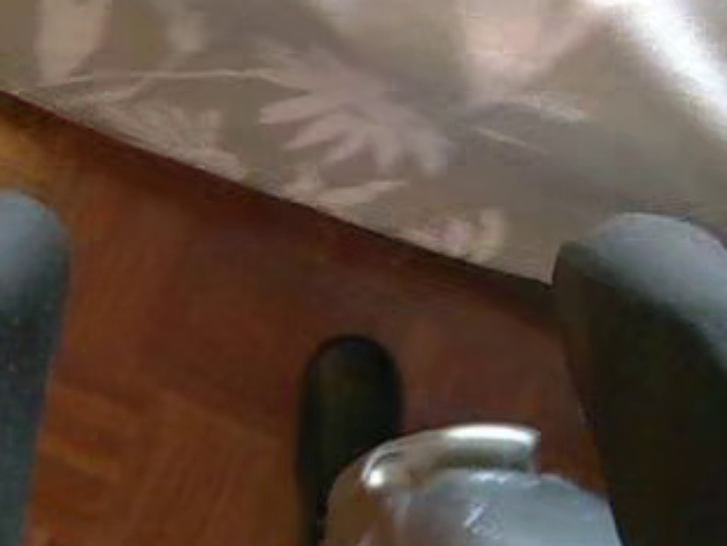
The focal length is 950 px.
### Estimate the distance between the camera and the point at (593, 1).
As far as I can tell, the point at (593, 1) is 28.0 cm from the camera.

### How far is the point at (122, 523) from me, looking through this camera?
The distance between the lens and the point at (122, 523) is 70.1 cm.

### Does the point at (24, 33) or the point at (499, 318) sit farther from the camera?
Of the point at (24, 33) and the point at (499, 318), the one with the larger depth is the point at (499, 318).

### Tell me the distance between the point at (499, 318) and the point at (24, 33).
The direct distance between the point at (499, 318) and the point at (24, 33) works out to 45.2 cm.

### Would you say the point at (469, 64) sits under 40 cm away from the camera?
Yes

